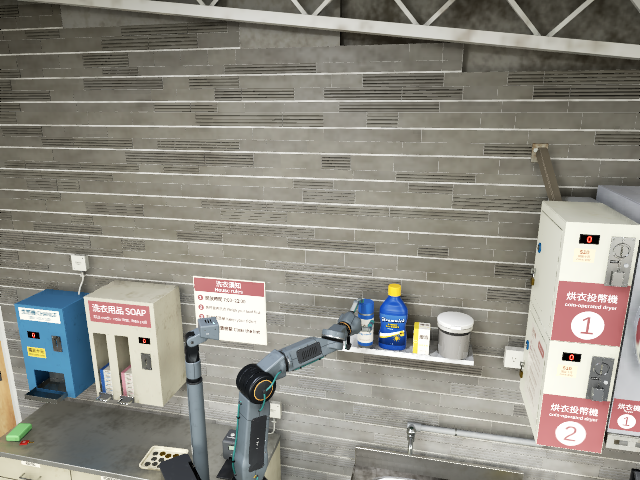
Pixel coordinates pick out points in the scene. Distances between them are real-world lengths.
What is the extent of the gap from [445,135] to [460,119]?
7.7 centimetres

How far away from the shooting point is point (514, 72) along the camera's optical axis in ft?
5.614

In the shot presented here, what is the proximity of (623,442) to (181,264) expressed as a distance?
1997mm

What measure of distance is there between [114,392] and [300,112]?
1.516m

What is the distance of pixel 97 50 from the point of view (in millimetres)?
2051

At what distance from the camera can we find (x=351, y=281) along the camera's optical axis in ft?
6.747

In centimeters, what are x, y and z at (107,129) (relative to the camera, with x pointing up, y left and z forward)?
(48.7, 93.7, 213.5)

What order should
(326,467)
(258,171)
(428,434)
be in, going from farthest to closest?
(326,467)
(428,434)
(258,171)

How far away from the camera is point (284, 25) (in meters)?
1.799

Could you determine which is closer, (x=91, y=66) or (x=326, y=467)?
(x=91, y=66)

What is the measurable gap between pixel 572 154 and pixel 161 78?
5.353 ft

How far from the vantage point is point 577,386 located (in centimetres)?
147.7

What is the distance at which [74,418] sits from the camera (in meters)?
2.454

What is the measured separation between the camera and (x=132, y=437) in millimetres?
2313

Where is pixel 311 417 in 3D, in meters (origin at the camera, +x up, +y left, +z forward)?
(-0.835, 0.040, 2.277)

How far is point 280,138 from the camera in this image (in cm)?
196.7

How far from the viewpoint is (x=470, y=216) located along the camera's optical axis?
73.73 inches

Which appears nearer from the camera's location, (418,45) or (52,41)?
(418,45)

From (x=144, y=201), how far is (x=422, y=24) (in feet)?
4.535

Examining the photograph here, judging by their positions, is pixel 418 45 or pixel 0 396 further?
pixel 0 396

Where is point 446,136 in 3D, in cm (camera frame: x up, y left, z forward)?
(38.9, -47.5, 182.0)

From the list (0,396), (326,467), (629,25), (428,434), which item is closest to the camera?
(629,25)

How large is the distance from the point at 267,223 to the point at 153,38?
34.89 inches
